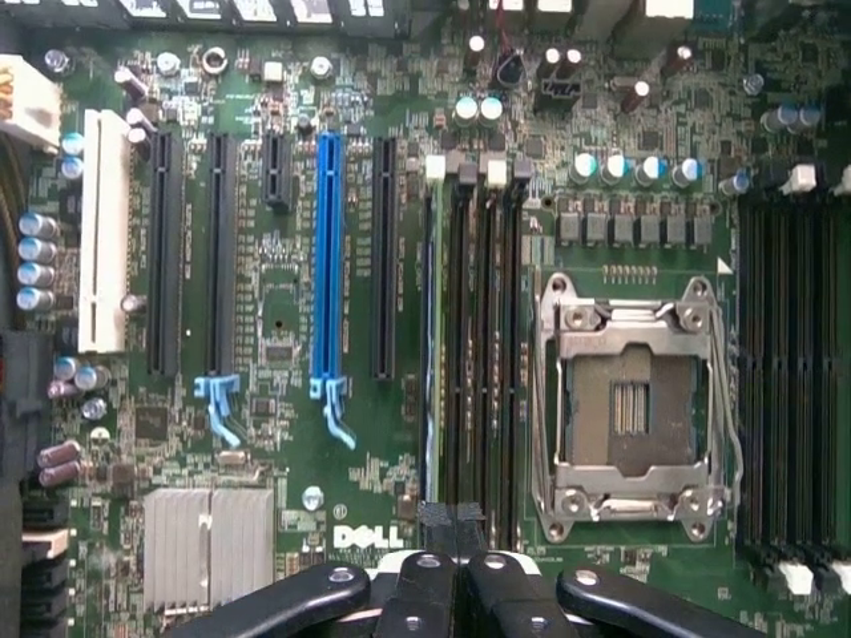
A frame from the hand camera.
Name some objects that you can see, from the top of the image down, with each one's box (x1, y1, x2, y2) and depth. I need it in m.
1. cylindrical capacitor: [113, 66, 148, 102], 0.189 m
2. cylindrical capacitor: [621, 80, 650, 113], 0.196 m
3. cylindrical capacitor: [453, 97, 479, 128], 0.197 m
4. cylindrical capacitor: [479, 97, 504, 128], 0.197 m
5. cylindrical capacitor: [761, 105, 798, 133], 0.202 m
6. white expansion slot: [78, 109, 130, 354], 0.189 m
7. black expansion slot: [146, 132, 183, 376], 0.194 m
8. blue expansion slot: [308, 132, 355, 449], 0.189 m
9. black expansion slot: [206, 134, 239, 375], 0.193 m
10. black expansion slot: [370, 138, 398, 380], 0.198 m
11. cylindrical capacitor: [569, 153, 597, 185], 0.199 m
12. cylindrical capacitor: [634, 156, 664, 187], 0.199 m
13. cylindrical capacitor: [671, 158, 701, 189], 0.200 m
14. cylindrical capacitor: [19, 211, 59, 239], 0.191 m
15. cylindrical capacitor: [17, 237, 57, 263], 0.190 m
16. cylindrical capacitor: [17, 262, 56, 287], 0.190 m
17. cylindrical capacitor: [16, 287, 56, 311], 0.190 m
18. cylindrical capacitor: [74, 366, 110, 391], 0.190 m
19. cylindrical capacitor: [37, 440, 81, 469], 0.194 m
20. cylindrical capacitor: [39, 461, 81, 488], 0.192 m

